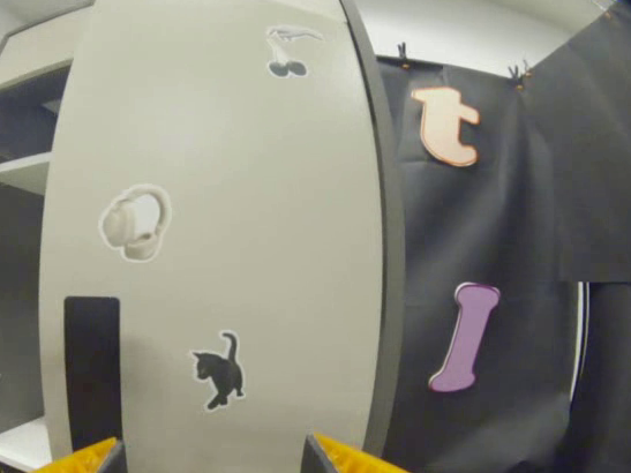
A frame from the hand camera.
How far does the camera sit from the spot at pixel <43, 142>? (in cm) A rough figure will do. Format: JSON
Answer: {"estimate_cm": 46}
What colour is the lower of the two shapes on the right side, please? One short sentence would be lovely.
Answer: The lower shape is purple.
Can you measure the handle @ <91, 372> to the spot at pixel <43, 142>? (in cm) A rough figure will do. Format: JSON
Answer: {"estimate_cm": 46}
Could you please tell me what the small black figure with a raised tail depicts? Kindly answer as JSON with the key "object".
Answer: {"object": "cat"}
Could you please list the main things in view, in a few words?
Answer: Cabinet door, stickers, letter cutouts, dark sheets, yellow gripper tips
Estimate the distance between the camera and the handle @ <91, 372>. (in cm) A rough figure will do. Format: JSON
Answer: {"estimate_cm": 21}
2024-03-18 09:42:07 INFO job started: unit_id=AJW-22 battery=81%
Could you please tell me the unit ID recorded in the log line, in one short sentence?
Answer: The unit ID is AJW-22.
